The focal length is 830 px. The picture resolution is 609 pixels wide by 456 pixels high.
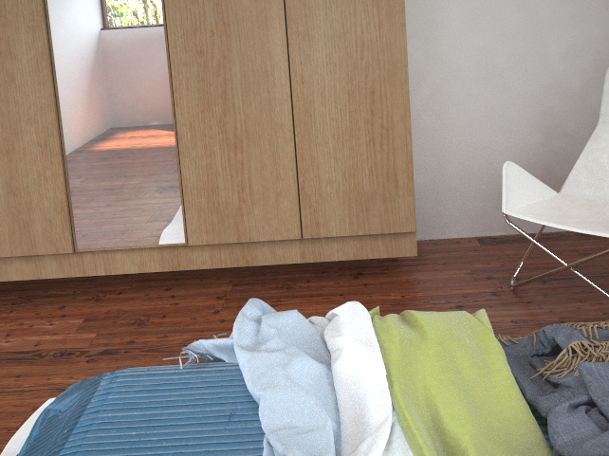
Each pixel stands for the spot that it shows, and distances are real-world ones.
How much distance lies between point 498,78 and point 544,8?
37 cm

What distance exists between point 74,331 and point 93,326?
0.22 feet

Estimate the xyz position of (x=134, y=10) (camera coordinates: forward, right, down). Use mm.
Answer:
(3001, -626, -797)

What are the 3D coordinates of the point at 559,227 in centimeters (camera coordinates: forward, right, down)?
(280, 87, 0)

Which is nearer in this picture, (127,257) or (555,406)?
(555,406)

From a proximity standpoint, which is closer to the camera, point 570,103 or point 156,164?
point 156,164

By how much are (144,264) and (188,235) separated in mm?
223

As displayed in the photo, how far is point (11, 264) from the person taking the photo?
3327mm

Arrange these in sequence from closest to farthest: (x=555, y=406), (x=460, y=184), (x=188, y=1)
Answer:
(x=555, y=406) < (x=188, y=1) < (x=460, y=184)

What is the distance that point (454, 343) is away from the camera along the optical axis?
6.01ft

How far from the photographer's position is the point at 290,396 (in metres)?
1.71

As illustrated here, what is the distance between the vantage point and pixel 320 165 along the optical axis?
3.12 metres

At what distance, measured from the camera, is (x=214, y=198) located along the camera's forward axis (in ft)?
10.4

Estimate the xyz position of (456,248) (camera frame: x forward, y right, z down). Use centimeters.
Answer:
(365, 67, 9)

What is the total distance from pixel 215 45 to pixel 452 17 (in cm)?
112

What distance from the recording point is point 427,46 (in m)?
3.56

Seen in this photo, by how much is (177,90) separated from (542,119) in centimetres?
163

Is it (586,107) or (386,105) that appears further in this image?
(586,107)

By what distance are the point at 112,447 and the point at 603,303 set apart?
1897mm

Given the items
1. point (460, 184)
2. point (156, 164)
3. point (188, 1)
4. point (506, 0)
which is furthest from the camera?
point (460, 184)

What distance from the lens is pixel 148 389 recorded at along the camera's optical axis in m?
1.96

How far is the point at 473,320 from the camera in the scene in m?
1.98

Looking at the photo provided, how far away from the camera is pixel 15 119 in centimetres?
313
